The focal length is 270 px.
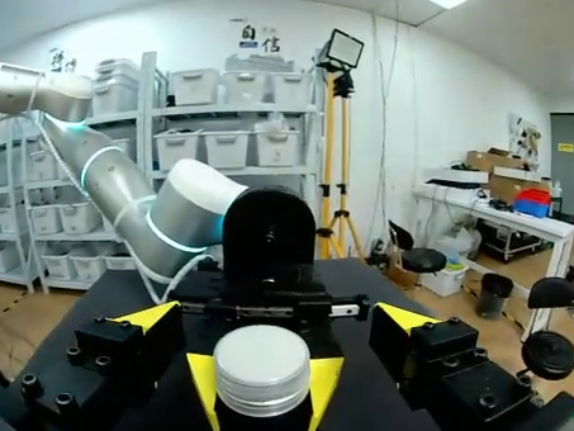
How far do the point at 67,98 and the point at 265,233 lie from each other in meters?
0.50

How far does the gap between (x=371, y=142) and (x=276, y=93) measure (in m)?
1.08

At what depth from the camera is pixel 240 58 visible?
1948 millimetres

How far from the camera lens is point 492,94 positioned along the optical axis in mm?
2491

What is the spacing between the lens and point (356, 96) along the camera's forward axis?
7.178ft

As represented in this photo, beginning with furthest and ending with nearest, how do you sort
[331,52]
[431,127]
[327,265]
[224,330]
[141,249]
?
[431,127], [331,52], [327,265], [141,249], [224,330]

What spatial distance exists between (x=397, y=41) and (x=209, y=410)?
9.850ft

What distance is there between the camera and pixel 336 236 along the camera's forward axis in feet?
7.52

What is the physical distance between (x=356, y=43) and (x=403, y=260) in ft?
4.51

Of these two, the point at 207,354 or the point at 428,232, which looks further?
the point at 428,232

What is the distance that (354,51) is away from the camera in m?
1.42

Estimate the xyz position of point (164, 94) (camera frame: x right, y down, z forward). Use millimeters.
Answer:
(-967, -960, 1797)

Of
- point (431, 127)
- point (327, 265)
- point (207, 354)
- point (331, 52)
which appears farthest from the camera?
point (431, 127)

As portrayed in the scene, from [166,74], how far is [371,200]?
2.16 metres

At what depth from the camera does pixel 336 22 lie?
199.9 cm

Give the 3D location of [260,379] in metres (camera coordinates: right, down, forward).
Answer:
(-0.009, 0.057, 0.079)

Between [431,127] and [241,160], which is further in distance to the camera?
[431,127]

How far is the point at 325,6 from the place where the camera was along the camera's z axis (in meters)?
1.94

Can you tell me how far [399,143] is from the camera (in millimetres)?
2361

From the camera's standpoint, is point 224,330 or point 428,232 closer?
point 224,330

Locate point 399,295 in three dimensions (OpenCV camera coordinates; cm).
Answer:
(23.3, 16.5, 49.8)

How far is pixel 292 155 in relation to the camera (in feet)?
5.56

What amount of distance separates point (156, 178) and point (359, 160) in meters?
1.69
